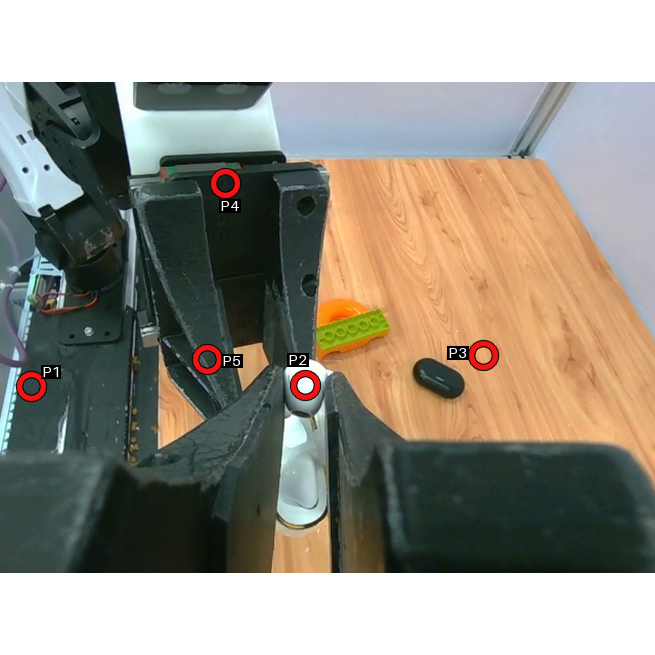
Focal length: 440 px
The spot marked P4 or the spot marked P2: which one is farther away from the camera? the spot marked P4
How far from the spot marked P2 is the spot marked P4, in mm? 82 mm
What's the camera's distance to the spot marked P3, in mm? 598 mm
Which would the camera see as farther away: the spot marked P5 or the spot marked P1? the spot marked P1
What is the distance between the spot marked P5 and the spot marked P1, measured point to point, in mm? 433 mm
